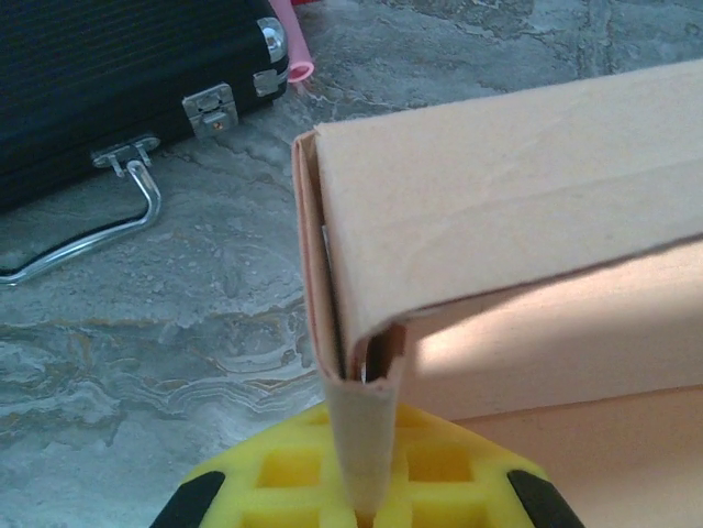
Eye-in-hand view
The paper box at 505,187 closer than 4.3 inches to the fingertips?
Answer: yes
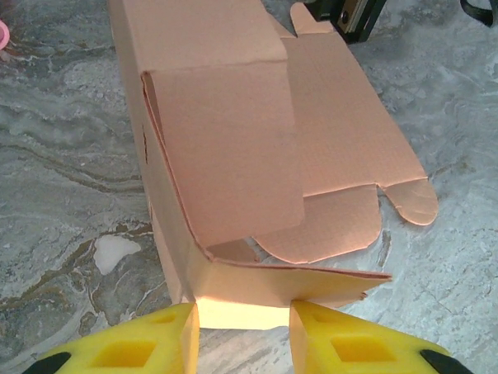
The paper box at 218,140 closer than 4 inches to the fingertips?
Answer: yes
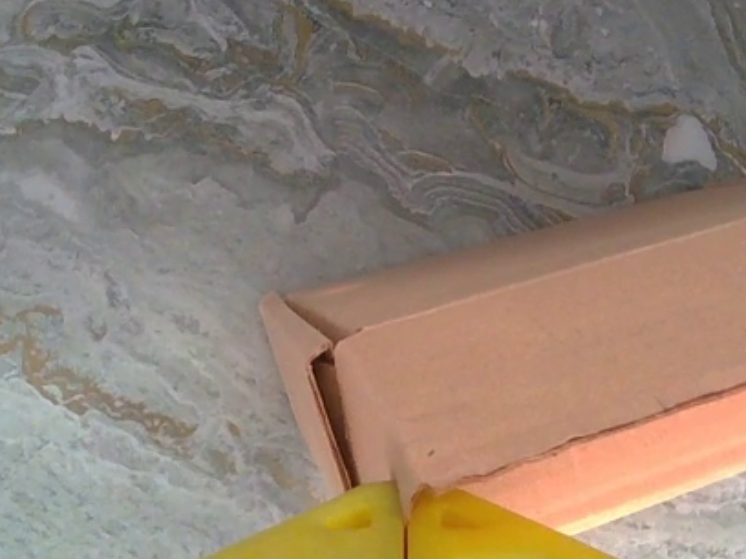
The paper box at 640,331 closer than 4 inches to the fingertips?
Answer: yes
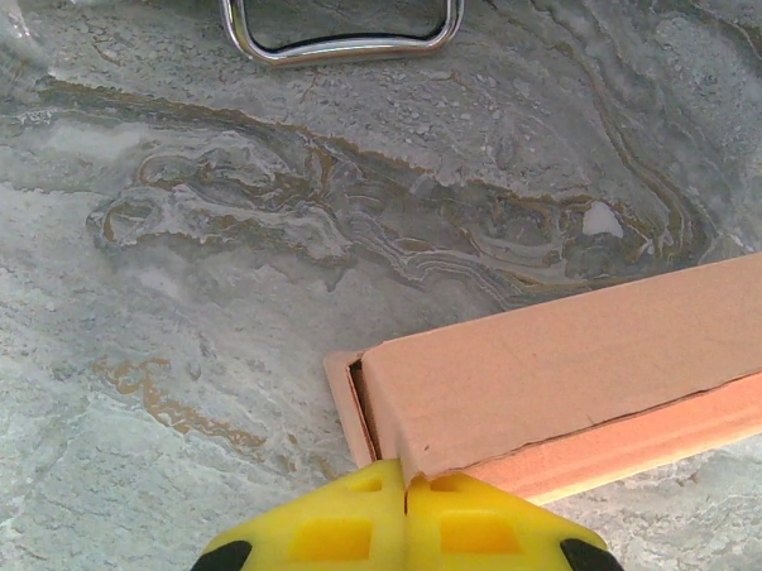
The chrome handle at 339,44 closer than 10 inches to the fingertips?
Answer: yes
